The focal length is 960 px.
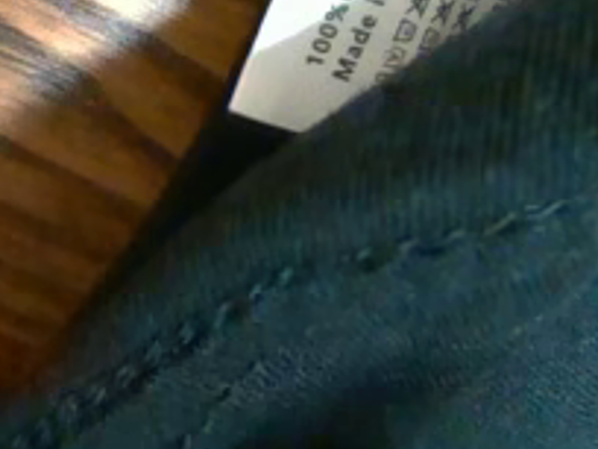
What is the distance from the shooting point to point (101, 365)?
0.09m

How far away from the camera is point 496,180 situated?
3.52 inches

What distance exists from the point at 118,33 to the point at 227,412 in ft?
0.12

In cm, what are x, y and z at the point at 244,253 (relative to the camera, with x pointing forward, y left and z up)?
(8.8, 0.5, -0.3)

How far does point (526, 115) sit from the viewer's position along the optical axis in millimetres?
90

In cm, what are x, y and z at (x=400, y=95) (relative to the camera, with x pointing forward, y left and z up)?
(9.1, -0.9, 1.2)

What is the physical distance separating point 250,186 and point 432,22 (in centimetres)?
2.3

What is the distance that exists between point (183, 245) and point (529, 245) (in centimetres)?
3.1

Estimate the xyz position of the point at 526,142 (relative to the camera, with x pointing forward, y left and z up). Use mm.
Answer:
(89, -19, 7)

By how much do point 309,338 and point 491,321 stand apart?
0.02m

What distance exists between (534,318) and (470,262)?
0.50 inches

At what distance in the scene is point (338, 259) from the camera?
89 millimetres

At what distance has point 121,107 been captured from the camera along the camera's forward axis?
0.09 m

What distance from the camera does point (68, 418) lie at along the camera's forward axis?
0.09 m

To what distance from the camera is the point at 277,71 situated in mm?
91

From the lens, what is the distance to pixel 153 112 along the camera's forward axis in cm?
9.1

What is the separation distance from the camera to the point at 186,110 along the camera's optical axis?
0.09 m

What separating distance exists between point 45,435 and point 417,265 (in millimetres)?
39
